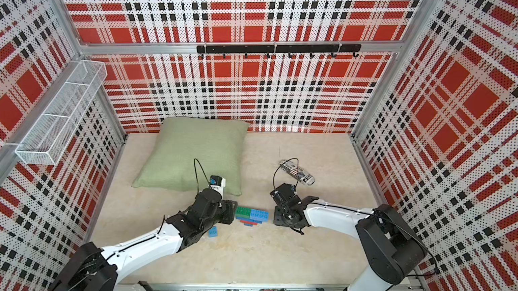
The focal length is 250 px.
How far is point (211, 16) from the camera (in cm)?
84.7
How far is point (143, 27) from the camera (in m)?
0.872
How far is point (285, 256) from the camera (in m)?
0.868
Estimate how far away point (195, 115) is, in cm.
121.9
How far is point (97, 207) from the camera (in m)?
1.037
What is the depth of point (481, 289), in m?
0.662
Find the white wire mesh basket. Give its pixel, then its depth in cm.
(46, 144), 69.6 cm
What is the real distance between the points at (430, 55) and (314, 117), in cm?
49.6
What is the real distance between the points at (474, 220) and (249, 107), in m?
0.867
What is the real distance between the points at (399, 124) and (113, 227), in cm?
117.9
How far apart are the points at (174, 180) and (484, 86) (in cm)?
97.1
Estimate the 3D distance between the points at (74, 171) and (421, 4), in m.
1.326
